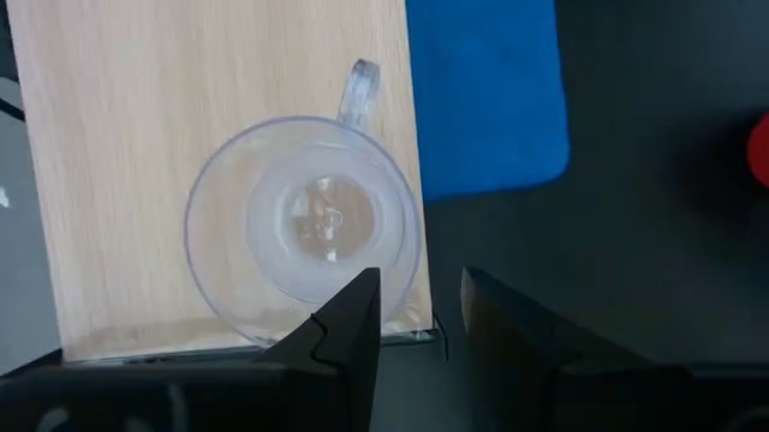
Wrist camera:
> If I'm the end effector, what's the offset to the handle at [362, 89] from my fingertips, in inches?
Left by 0.9 inches, then up by 2.0 inches, then forward by 4.0 inches.
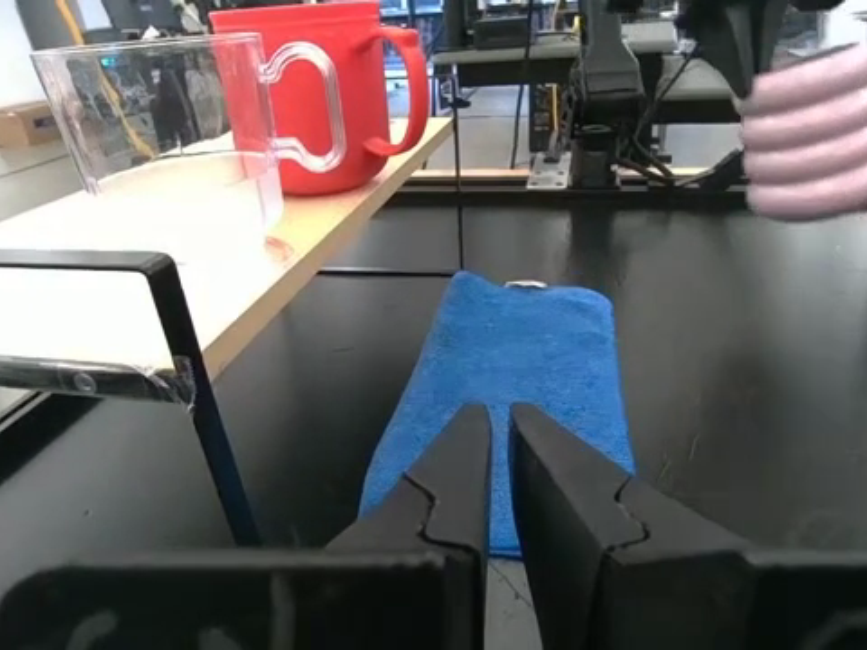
> If I'm the end effector, what's the offset to the handle at [298, 51] from my fingertips, in inches?
Left by 2.4 inches, then up by 3.1 inches, then forward by 5.1 inches.
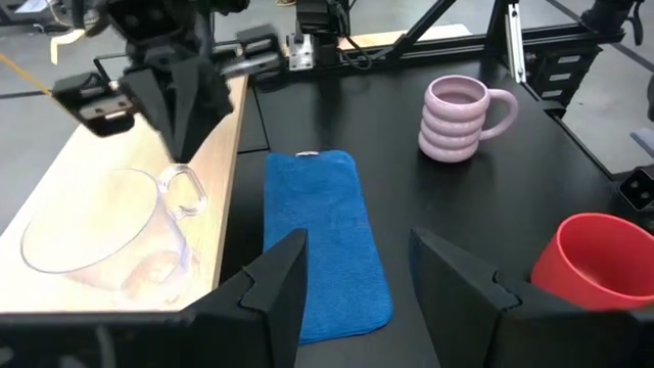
> If I'm the end effector, what's the offset to the cup at [112, 261] from my fingertips, in inches?
Left by 4.7 inches, then down by 1.4 inches, then forward by 1.8 inches.
